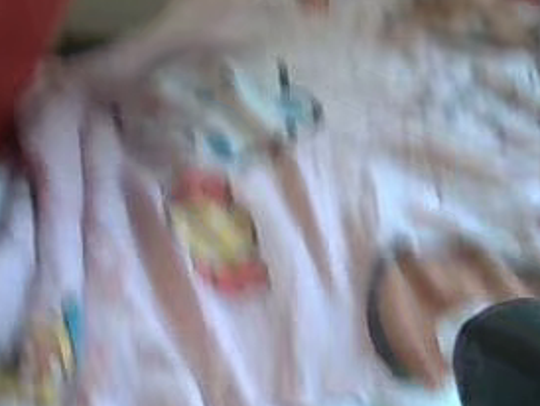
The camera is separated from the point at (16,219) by 516mm.
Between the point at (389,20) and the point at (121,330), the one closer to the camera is the point at (121,330).
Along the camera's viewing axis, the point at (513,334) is 93mm out.
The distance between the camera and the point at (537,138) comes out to 789mm.
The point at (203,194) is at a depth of 627mm.
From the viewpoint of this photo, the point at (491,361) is 97mm away.
